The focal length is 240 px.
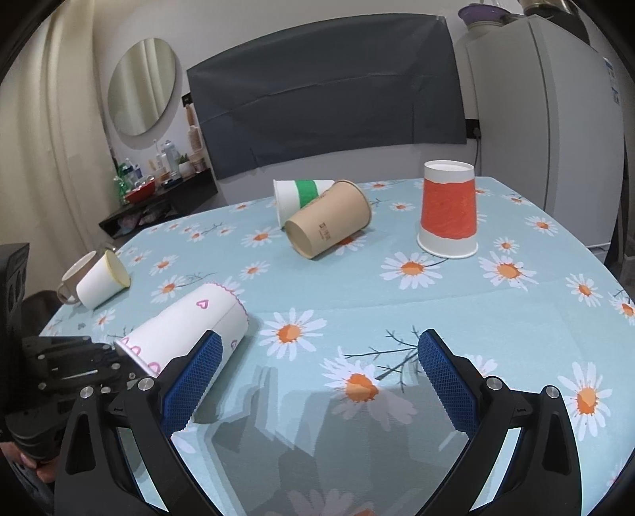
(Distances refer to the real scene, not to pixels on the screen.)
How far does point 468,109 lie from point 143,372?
1210mm

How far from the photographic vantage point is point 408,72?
2.271 ft

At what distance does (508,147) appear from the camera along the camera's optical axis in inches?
22.97

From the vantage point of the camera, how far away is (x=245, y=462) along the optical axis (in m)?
0.104

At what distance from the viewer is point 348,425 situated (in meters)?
0.119

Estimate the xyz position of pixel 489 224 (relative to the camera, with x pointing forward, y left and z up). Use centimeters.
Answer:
(27.1, -23.7, 5.6)

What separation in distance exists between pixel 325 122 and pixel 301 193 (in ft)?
2.339

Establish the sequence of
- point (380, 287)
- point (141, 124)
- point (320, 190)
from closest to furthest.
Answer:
point (380, 287) → point (320, 190) → point (141, 124)

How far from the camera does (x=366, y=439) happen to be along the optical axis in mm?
109

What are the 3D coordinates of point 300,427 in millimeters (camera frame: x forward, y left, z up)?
(122, 10, -97)

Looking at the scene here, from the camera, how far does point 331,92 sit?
792mm

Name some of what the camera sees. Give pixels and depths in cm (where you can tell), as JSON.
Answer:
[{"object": "green-banded cup", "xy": [298, 195], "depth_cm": 33.4}, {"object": "mug", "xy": [74, 278]}, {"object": "brown cup", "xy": [330, 222], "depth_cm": 26.0}, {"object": "yellow-rimmed white cup", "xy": [101, 284]}, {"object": "orange-banded cup", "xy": [449, 210], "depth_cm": 21.0}]

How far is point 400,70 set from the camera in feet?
2.276

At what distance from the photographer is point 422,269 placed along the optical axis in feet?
0.740

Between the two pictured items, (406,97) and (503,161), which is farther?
(406,97)

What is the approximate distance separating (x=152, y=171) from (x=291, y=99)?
2.737ft

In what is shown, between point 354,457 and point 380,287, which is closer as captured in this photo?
point 354,457

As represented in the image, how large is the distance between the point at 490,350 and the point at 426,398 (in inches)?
2.39
